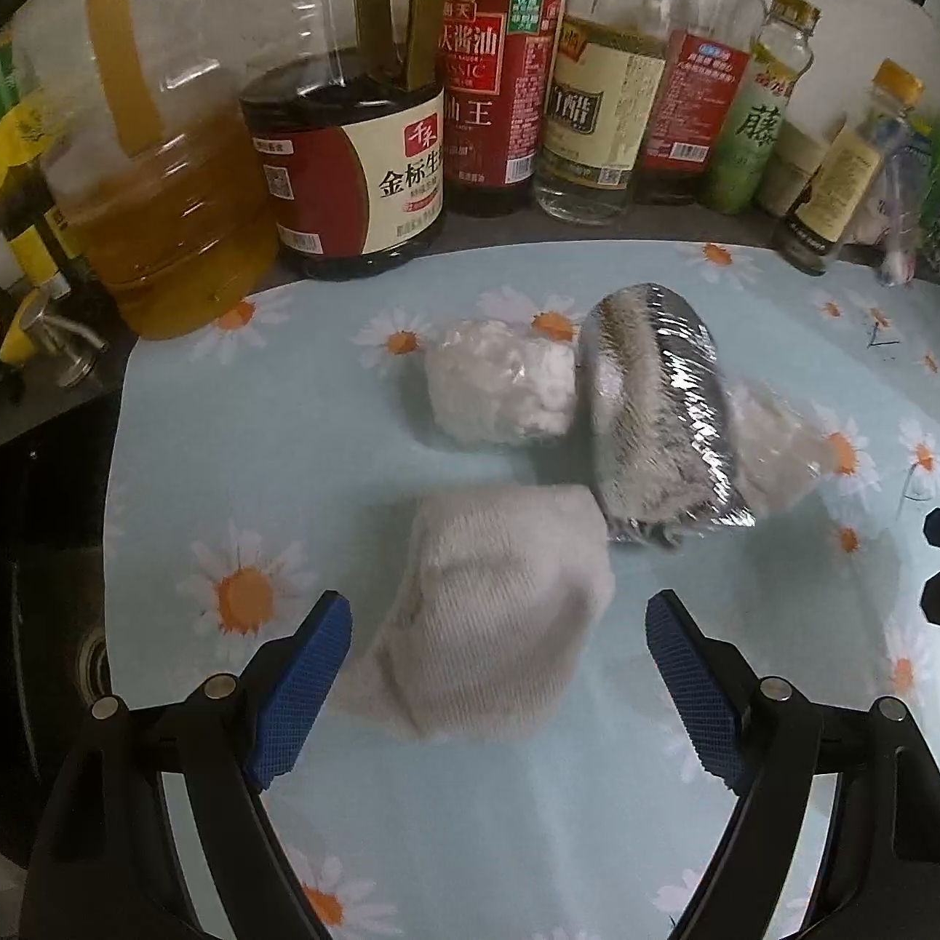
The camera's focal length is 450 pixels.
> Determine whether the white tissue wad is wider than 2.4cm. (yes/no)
yes
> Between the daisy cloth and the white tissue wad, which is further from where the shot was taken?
the daisy cloth
